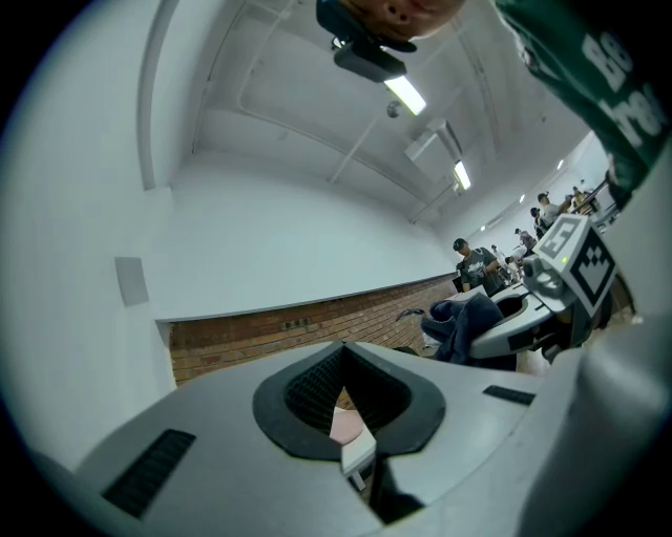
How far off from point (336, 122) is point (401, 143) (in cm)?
99.3

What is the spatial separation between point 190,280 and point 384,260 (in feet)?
5.58

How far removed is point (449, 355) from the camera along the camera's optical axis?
184mm

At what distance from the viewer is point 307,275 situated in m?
1.07

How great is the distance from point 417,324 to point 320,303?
4.290 feet

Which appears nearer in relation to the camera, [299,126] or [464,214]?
[299,126]

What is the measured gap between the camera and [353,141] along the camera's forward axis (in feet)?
5.35

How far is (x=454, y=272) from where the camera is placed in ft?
11.61

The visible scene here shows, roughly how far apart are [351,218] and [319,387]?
1839mm

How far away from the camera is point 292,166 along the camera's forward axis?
5.456 feet

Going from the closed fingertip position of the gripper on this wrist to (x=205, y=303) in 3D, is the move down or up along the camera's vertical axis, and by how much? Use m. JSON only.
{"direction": "down", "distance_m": 0.123}

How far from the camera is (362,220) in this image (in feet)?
6.34

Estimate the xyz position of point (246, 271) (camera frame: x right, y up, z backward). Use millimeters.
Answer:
(-524, -22, -830)

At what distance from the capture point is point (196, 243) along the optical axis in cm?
71.9

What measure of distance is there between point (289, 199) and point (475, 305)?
4.908 feet

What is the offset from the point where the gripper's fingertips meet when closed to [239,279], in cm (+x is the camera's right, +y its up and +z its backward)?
(-54.7, -1.4, -67.9)

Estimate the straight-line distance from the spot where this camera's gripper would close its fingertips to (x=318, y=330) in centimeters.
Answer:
103.7

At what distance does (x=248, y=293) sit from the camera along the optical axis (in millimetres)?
783

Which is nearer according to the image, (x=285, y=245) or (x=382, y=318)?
(x=285, y=245)

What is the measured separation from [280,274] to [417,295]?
6.235 feet

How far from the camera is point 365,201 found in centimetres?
230.6

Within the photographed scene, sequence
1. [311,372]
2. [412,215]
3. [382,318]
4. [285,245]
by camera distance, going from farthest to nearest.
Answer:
1. [412,215]
2. [382,318]
3. [285,245]
4. [311,372]

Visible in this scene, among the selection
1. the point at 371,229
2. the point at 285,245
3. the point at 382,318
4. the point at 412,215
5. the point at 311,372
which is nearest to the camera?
the point at 311,372

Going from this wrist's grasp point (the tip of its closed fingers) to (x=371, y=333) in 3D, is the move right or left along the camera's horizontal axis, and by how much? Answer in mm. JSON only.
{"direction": "right", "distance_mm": 278}

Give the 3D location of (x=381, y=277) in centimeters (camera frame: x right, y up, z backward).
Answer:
(43.3, -10.1, -155.2)

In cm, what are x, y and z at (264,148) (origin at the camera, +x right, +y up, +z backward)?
(-77.9, 125.3, -134.9)
